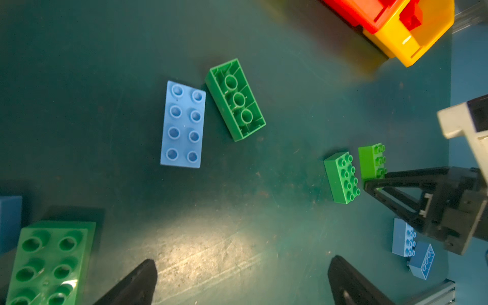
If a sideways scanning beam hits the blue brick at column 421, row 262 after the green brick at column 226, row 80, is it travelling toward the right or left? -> right
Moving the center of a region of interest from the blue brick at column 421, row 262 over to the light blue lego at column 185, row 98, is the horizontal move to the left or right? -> left
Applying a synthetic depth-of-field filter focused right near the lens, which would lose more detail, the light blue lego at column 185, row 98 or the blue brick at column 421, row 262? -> the blue brick
